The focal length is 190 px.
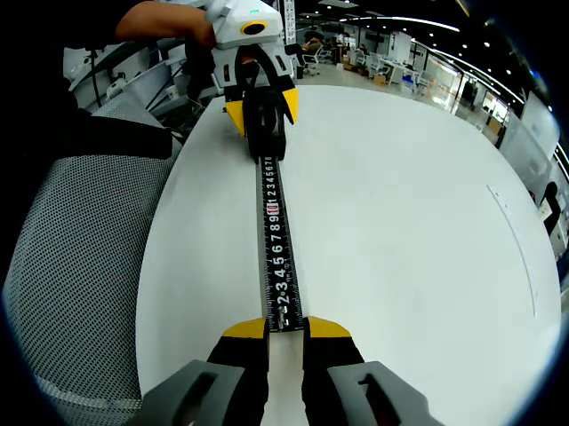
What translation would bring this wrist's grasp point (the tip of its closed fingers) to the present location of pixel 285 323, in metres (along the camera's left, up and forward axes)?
(0.005, -0.003, -0.014)

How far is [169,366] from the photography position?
99 mm

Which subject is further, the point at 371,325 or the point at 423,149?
the point at 423,149

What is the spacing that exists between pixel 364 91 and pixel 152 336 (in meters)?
0.688

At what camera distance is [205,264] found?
0.148 m

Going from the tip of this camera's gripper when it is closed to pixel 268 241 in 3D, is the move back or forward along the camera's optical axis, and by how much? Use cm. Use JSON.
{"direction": "forward", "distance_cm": 2.5}

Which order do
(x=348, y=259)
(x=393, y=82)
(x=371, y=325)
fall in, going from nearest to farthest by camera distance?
1. (x=371, y=325)
2. (x=348, y=259)
3. (x=393, y=82)

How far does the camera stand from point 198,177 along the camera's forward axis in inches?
8.11

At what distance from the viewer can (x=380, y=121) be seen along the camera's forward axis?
27.5 centimetres

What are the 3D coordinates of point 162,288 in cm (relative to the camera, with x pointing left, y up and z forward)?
(11.3, -5.8, 13.5)

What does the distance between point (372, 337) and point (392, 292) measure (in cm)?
4.0

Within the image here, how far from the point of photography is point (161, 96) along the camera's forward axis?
79.6 centimetres

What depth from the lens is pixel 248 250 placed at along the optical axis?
0.154 metres

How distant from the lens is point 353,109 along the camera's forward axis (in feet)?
1.016

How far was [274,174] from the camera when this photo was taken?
0.651 ft

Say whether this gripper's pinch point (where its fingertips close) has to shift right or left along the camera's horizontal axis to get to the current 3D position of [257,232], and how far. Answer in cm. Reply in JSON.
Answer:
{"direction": "left", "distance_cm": 3.0}

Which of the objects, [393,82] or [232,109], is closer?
[232,109]

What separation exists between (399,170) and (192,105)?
1254mm

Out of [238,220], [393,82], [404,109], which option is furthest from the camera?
[393,82]

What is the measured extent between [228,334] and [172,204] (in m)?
0.168

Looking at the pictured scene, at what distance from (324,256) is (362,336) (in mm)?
72

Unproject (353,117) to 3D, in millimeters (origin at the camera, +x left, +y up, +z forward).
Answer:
(-118, 192, 281)

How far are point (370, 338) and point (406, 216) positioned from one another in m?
0.125

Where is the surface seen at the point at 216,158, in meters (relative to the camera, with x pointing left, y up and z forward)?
(0.092, 0.087, 0.223)

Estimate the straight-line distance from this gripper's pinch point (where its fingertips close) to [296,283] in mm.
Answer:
20

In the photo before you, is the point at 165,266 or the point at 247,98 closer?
the point at 165,266

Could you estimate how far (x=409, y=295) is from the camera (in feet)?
0.413
